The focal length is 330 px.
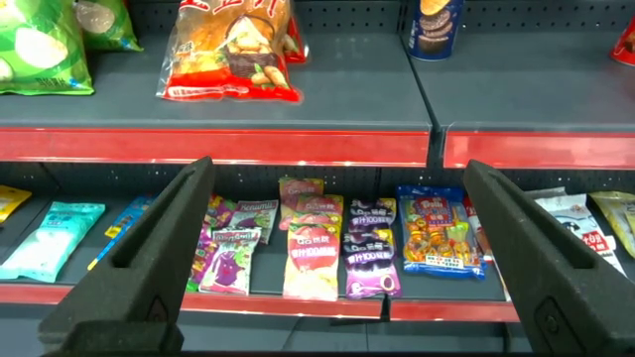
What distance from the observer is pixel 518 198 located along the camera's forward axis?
4.02 inches

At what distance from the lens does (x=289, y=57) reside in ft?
1.622

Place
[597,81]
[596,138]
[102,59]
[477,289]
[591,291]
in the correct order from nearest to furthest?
[591,291], [596,138], [597,81], [102,59], [477,289]

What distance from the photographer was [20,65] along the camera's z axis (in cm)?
42.9

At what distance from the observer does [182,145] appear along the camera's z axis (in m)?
0.385

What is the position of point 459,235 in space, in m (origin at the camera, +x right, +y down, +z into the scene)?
(0.314, 0.110, 0.718)

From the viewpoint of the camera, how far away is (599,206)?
2.644 ft

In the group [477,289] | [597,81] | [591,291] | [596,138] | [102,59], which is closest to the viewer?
[591,291]

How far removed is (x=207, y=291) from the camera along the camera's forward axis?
68.2 cm

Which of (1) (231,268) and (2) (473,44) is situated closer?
(2) (473,44)

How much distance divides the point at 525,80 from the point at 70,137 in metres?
0.589

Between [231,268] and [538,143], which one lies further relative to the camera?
[231,268]

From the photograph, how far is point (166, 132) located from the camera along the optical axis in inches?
15.04

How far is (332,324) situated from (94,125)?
0.851 meters

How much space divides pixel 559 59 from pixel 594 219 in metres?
0.509

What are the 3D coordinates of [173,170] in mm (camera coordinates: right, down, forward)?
(-388, -42, 881)

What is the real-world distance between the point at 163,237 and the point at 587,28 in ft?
2.445

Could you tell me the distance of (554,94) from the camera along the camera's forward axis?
16.06 inches

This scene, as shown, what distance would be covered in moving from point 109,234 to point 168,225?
89.5 cm

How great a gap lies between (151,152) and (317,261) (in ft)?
1.355

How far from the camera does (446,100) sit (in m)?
0.401

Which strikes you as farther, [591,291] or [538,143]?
[538,143]

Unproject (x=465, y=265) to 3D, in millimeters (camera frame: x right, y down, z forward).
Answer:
(306, 164, 671)
